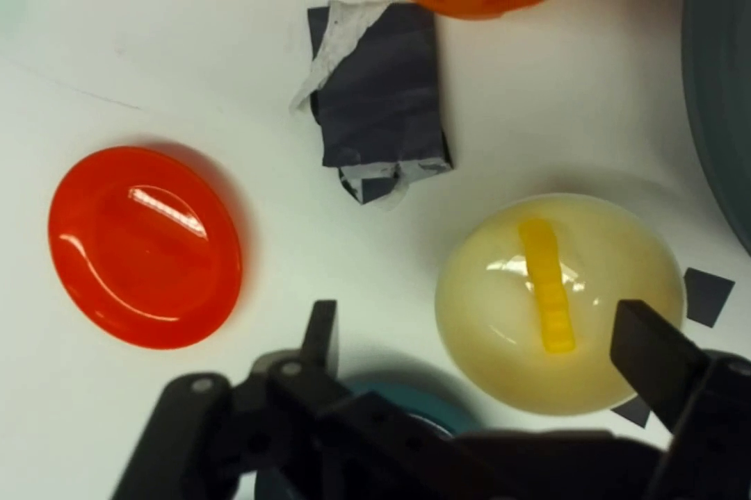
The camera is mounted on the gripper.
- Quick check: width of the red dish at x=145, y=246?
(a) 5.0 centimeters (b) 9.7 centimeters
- (b)
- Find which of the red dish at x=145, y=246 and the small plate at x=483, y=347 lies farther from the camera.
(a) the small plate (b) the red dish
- (b)
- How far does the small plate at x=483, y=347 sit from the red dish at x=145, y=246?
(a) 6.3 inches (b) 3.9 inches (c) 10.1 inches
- (a)
